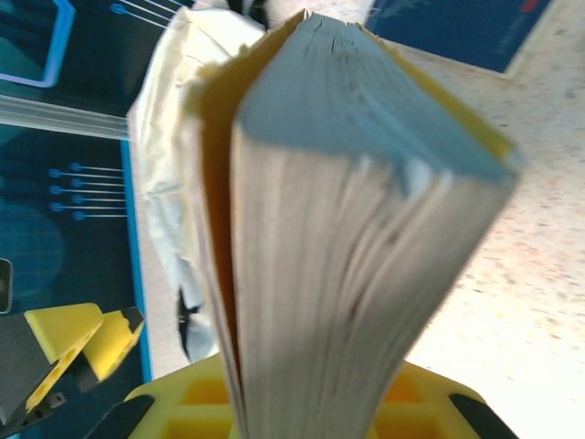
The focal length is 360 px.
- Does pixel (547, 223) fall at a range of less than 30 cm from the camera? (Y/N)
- Y
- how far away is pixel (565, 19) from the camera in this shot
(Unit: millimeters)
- Roughly 197 mm from the viewpoint.
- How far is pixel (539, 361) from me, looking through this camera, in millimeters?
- Somewhere near 206 mm.
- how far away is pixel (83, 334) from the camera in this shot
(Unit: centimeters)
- Somewhere near 21.9 cm.
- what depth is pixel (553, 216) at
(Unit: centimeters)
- Looks like 20.1 cm.
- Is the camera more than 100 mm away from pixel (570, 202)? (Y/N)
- Y
